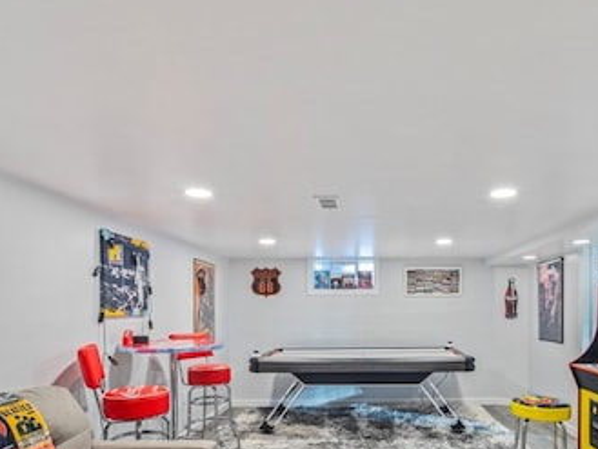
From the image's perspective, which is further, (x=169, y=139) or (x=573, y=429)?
(x=573, y=429)

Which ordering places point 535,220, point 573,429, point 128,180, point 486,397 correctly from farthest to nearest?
point 486,397 → point 573,429 → point 535,220 → point 128,180

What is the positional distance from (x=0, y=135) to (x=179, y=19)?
1.39 metres

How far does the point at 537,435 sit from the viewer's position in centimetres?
410

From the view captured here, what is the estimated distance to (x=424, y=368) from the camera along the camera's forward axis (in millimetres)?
4618

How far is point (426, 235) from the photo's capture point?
4417 mm

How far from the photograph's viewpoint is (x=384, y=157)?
7.19ft

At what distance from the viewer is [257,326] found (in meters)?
6.60

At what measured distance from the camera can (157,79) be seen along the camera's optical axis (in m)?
1.57

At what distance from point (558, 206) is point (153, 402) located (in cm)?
311

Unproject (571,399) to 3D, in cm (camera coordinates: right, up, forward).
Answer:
(307, -196, 439)

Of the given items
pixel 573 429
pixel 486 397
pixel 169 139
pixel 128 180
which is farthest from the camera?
pixel 486 397

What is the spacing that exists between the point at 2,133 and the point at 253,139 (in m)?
1.06

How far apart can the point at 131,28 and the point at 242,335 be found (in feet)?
18.8

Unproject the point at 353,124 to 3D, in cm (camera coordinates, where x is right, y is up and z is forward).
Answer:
(24, 38, 183)

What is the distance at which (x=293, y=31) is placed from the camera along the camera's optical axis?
125cm

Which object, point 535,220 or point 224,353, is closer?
point 535,220

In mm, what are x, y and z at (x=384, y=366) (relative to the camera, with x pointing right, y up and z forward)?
(969, -1579, 4706)

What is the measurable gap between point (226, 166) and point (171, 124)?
0.53 meters

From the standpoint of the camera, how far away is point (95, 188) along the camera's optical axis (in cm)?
310

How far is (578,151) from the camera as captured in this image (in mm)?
1928

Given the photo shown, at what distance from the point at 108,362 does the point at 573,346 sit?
455 cm
